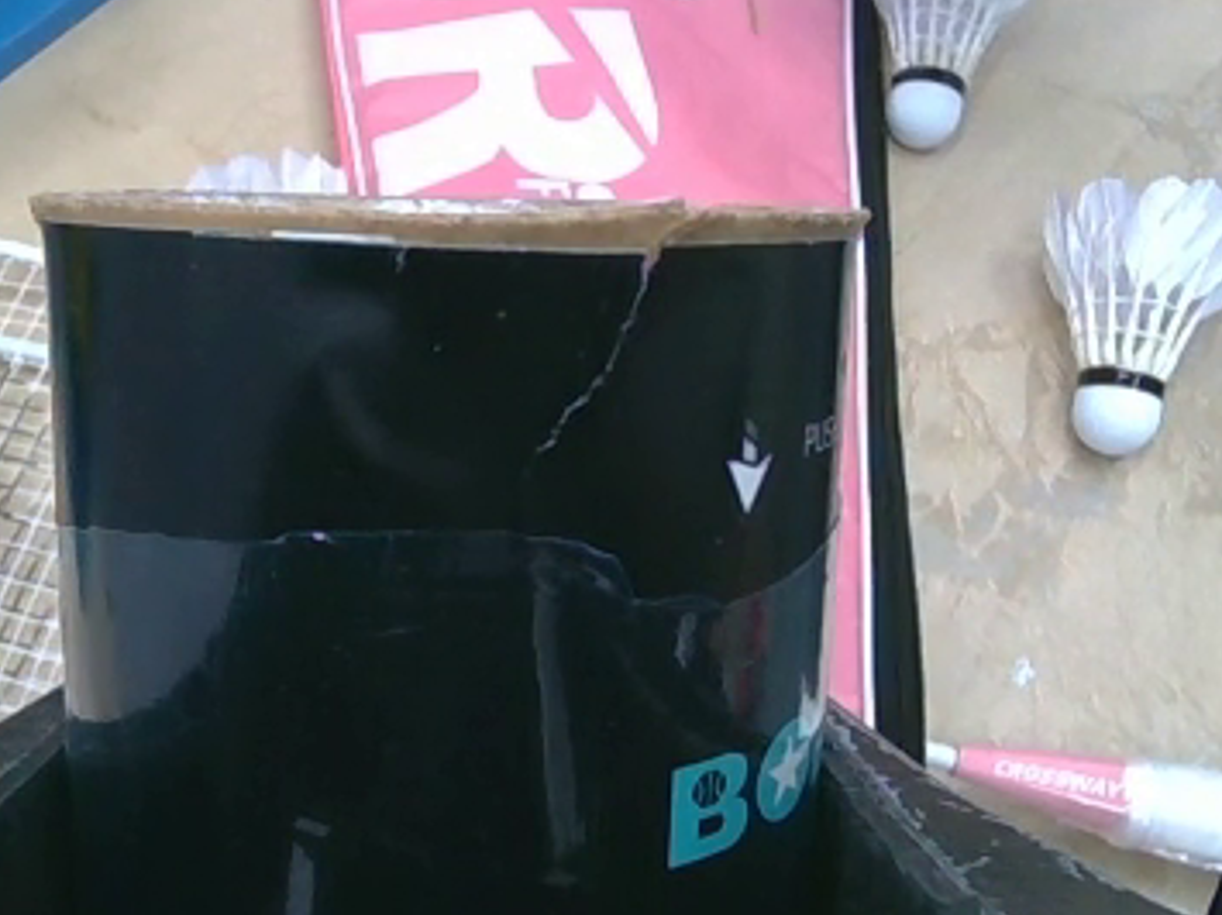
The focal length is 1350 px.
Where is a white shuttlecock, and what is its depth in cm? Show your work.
Location: (1144, 266)
Edge pixels: (1146, 187), (1146, 442)
Apparent size = 442 - 187 = 255 px
Real size ≈ 7.9 cm
Distance = focal length * real size / apparent size = 1350 * 7.9 / 255 = 41.8 cm
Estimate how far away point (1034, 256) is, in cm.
47.4
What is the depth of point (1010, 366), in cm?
45.0
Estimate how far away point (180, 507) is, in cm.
9.3
